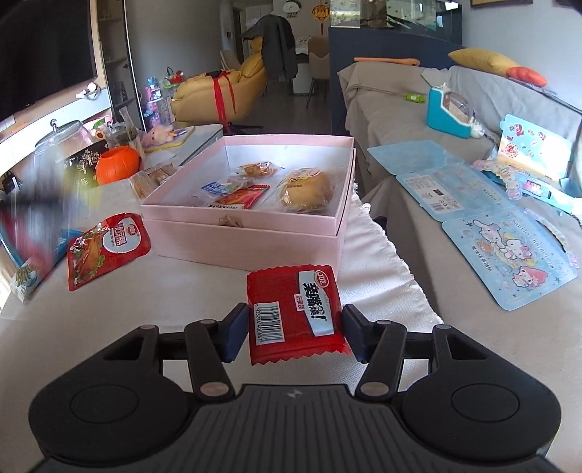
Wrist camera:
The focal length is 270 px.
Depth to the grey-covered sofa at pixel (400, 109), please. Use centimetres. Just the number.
104.5
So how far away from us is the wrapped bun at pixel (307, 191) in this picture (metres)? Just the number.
0.302
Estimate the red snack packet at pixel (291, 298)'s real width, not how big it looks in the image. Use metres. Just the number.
0.043
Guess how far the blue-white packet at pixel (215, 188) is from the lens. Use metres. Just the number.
0.329
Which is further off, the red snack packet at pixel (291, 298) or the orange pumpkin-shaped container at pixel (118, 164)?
orange pumpkin-shaped container
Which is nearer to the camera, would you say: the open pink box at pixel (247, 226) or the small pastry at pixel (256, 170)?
open pink box
